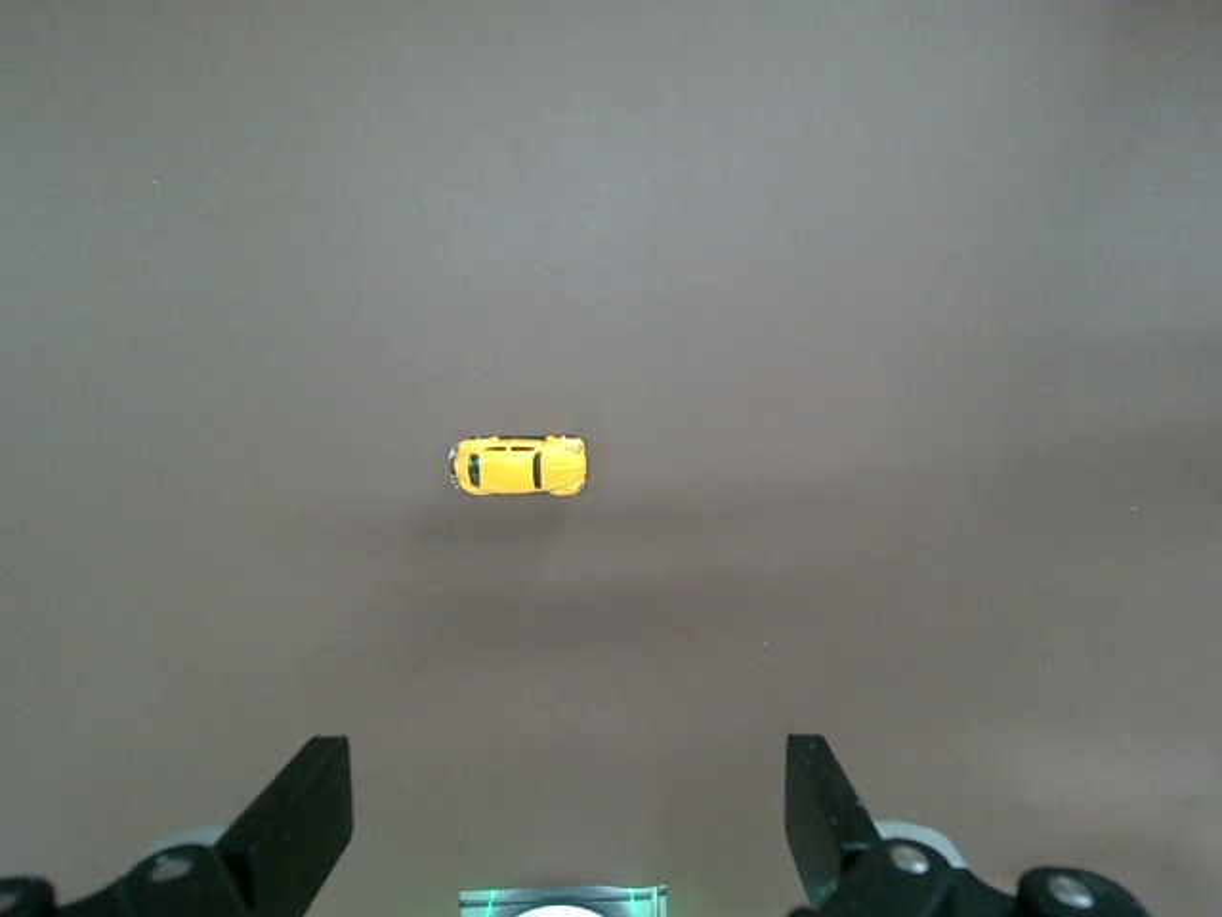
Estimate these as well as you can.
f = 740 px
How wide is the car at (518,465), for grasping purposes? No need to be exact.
44mm.
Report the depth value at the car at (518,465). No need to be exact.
583mm.
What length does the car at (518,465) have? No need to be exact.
108mm.
